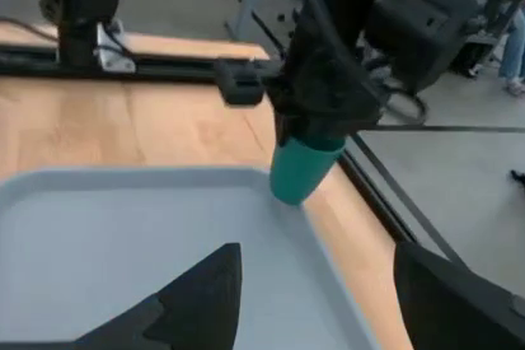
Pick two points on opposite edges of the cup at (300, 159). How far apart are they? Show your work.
Actual size ~ 6.1 cm
Edge pixels: (281, 145), (323, 177)
Size in the image = sqrt((323 - 281)**2 + (177 - 145)**2) = 53 px
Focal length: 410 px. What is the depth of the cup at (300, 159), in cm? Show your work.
Distance = focal length * actual size / size in the image = 410 * 6.1 / 53 = 47.2 cm
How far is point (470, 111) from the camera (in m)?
3.203
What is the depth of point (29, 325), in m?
0.348
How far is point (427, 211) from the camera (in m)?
2.051
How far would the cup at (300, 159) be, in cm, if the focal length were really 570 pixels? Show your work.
Distance = focal length * actual size / size in the image = 570 * 6.1 / 53 = 65.6 cm
